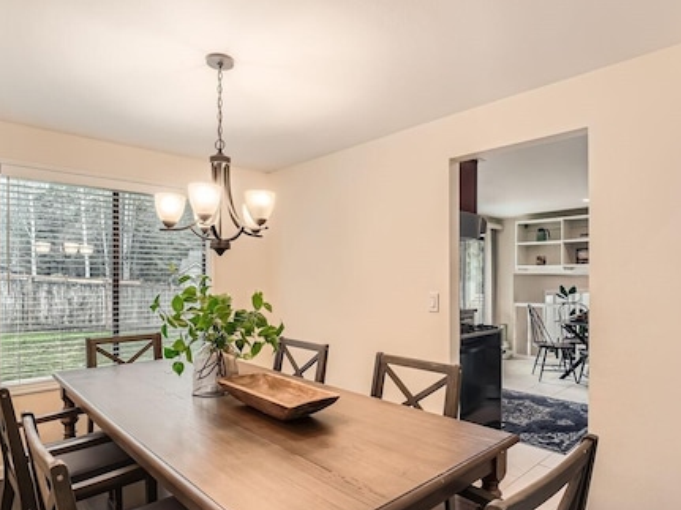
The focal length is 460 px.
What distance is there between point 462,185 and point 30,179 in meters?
3.19

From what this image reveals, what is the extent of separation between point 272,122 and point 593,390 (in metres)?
2.42

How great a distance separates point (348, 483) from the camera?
1.17 m

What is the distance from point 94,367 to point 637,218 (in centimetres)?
310

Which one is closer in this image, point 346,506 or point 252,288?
point 346,506

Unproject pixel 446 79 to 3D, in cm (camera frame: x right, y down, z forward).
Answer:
(54, -90, 248)

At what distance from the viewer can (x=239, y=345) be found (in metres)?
2.02

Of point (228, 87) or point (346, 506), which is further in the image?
point (228, 87)

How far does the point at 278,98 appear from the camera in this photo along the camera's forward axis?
2.68 metres

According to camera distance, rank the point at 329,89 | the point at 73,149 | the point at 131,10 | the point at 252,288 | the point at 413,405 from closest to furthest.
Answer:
the point at 131,10, the point at 413,405, the point at 329,89, the point at 73,149, the point at 252,288

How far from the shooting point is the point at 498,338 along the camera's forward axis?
13.0 ft

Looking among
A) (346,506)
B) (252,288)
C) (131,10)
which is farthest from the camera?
(252,288)

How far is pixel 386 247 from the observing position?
333cm

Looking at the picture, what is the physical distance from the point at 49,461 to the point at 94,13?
1.67 m

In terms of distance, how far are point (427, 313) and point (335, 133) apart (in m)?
1.42

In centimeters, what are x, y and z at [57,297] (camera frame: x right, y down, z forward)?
(-202, 31, 316)

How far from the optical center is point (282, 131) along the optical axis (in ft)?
10.7

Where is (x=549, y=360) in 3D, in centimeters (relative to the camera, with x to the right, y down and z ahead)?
(327, 169, 733)

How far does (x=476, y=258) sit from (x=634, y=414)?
5584 millimetres

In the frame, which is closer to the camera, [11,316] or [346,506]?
[346,506]

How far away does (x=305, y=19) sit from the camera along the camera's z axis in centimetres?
190

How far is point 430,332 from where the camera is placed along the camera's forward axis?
9.90 ft

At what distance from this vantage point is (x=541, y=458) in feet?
10.7
